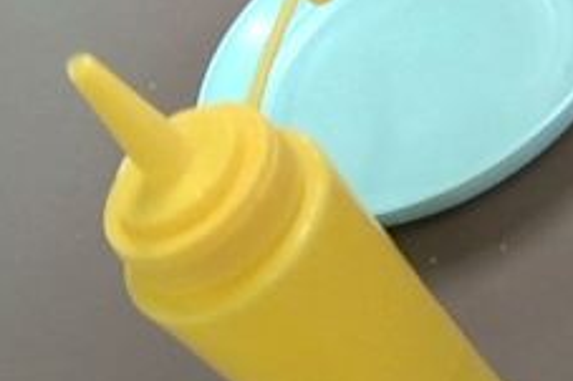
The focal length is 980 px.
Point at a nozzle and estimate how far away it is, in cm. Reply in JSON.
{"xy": [145, 134], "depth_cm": 17.6}
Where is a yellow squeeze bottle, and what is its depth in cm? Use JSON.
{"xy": [241, 235], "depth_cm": 17.3}
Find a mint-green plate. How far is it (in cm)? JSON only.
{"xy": [470, 29], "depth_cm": 41.9}
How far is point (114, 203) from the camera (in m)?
0.185
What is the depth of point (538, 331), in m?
0.306
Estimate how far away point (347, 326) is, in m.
0.191
